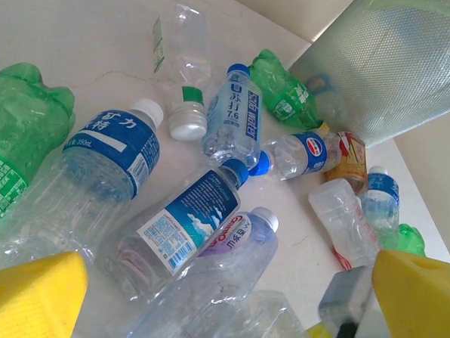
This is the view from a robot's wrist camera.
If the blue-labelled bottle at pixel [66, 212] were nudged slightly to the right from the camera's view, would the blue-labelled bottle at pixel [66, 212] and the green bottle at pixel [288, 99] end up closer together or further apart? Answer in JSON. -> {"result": "closer together"}
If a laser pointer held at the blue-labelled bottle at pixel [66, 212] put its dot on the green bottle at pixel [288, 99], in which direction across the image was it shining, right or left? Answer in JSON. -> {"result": "right"}
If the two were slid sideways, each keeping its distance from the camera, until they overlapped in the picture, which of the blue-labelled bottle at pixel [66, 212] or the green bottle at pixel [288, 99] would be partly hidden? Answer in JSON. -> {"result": "the green bottle"}
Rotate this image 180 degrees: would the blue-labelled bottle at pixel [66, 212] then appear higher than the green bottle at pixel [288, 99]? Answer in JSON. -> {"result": "yes"}
